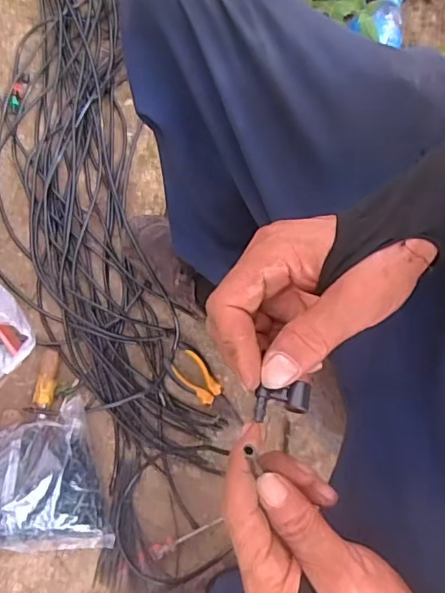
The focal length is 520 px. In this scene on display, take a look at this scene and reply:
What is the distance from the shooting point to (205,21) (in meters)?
0.380

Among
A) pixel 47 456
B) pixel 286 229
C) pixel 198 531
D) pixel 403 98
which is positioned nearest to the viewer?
pixel 286 229

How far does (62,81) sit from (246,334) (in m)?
0.746

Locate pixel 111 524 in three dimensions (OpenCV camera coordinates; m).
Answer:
(-0.156, 0.313, 0.731)

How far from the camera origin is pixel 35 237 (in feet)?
2.517

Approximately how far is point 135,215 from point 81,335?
0.199 meters

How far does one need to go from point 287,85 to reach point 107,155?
1.624 ft

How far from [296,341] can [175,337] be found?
0.537 metres

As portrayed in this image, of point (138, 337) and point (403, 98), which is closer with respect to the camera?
point (403, 98)

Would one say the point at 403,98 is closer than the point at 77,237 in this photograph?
Yes

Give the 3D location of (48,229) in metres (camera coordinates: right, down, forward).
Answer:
(-0.267, -0.105, 0.766)

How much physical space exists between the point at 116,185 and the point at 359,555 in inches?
25.96

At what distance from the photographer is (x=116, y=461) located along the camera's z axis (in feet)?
2.483

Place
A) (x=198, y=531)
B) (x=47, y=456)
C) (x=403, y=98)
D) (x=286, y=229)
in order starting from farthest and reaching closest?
(x=198, y=531), (x=47, y=456), (x=403, y=98), (x=286, y=229)

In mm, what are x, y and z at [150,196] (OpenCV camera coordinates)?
(-117, -161, 811)

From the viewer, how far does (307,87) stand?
38.5 centimetres

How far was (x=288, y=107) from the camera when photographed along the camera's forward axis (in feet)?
1.284

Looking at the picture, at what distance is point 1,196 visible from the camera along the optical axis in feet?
2.586

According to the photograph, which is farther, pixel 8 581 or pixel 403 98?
pixel 8 581

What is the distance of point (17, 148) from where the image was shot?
0.810 m

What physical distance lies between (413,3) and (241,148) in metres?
0.707

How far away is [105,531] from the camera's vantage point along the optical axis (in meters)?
0.717

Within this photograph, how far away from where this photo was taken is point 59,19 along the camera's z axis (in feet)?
2.724
